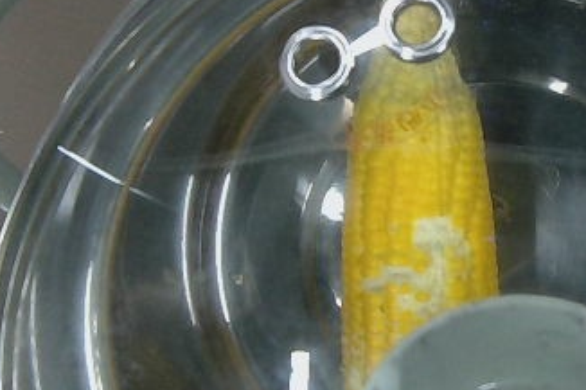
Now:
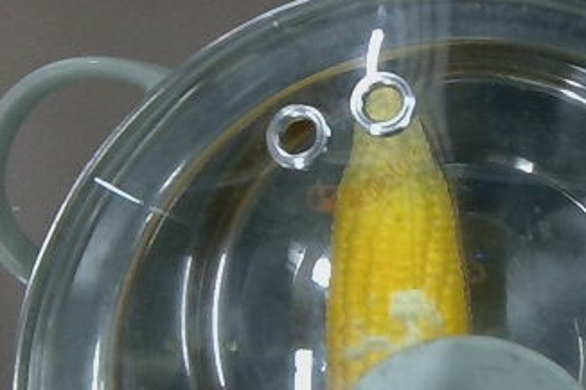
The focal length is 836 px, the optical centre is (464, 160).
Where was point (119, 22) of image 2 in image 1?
out of view
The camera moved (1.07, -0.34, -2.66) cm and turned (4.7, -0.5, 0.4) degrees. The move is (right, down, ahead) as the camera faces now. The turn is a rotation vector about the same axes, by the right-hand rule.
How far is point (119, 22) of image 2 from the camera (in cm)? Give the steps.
Match in image 1: out of view, so can't triangulate
Estimated depth: about 35.0 cm
